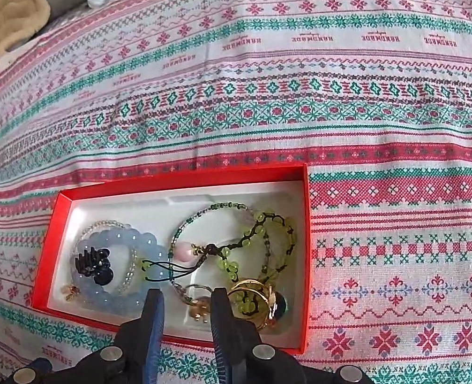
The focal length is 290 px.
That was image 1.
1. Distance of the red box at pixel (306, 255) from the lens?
0.126 meters.
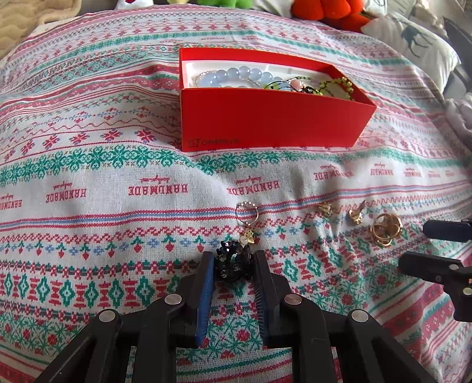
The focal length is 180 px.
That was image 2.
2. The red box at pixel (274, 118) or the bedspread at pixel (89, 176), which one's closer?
The bedspread.
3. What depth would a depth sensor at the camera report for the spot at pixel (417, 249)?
0.137 meters.
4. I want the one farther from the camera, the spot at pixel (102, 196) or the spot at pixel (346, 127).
The spot at pixel (346, 127).
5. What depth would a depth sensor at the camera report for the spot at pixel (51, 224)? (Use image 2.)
0.109 meters.
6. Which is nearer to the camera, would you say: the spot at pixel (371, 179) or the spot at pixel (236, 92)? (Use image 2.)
The spot at pixel (236, 92).
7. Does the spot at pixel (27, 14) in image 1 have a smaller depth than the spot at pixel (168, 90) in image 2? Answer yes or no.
No.
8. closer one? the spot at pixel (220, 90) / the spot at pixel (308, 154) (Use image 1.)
The spot at pixel (308, 154).
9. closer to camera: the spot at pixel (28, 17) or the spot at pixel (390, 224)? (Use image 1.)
The spot at pixel (390, 224).
